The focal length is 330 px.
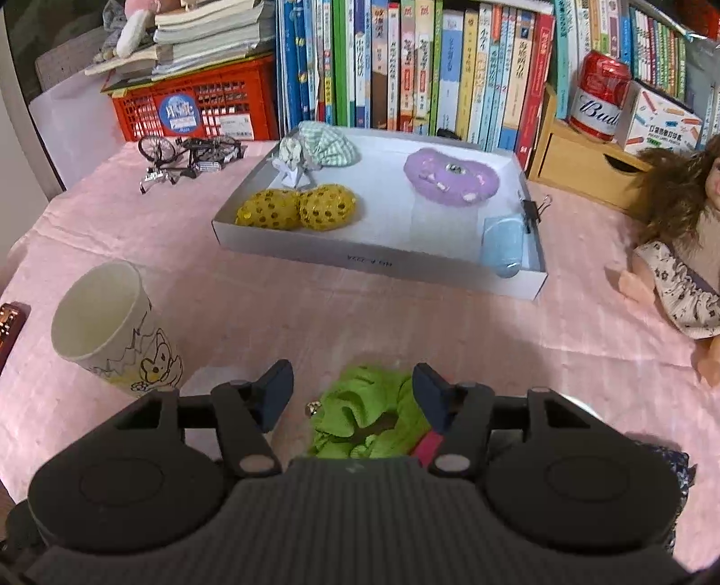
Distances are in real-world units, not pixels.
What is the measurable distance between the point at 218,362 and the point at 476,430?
213 mm

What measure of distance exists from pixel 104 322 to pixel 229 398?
6.92 inches

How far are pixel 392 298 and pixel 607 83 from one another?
358 mm

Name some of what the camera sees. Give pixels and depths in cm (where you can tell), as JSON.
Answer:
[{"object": "doll", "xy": [674, 252]}, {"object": "pink cloth", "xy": [405, 315], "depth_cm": 25.8}, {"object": "green scrunchie", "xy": [373, 413], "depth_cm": 18.0}, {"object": "white tray", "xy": [378, 263], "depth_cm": 27.4}]

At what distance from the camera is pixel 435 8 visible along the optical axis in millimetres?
299

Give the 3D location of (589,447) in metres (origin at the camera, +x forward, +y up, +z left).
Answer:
(0.051, -0.034, -0.049)

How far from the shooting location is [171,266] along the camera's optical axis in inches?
11.82

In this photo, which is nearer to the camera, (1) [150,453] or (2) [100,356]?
(1) [150,453]

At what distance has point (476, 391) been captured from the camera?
0.290 ft

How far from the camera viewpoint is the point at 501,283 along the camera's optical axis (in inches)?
10.13

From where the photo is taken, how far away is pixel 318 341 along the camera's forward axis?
0.24 metres

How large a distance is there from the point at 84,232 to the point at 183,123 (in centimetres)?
25.5

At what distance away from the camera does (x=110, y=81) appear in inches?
16.80

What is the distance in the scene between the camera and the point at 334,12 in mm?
326

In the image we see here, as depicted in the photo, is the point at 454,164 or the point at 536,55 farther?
the point at 536,55

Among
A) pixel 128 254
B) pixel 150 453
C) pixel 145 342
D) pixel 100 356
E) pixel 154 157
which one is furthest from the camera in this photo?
pixel 154 157

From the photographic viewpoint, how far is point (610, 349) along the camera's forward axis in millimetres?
226

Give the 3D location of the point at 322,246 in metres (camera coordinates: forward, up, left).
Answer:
(0.276, 0.032, 0.027)
